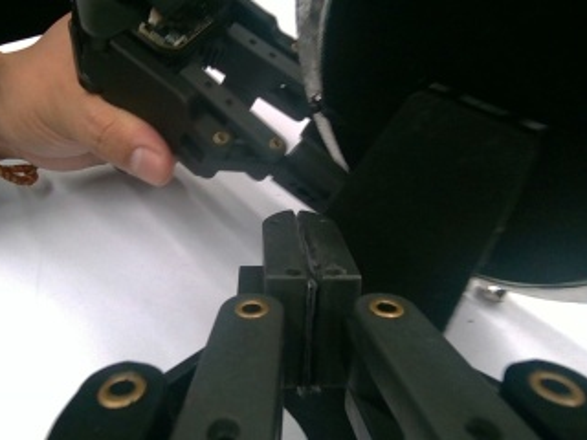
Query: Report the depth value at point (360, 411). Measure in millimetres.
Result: 70
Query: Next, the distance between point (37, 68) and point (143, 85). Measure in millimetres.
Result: 58
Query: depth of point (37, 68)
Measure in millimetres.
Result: 156
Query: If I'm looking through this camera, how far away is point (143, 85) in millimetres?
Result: 137
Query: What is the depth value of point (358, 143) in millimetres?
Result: 147
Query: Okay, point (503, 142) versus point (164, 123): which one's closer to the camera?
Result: point (503, 142)
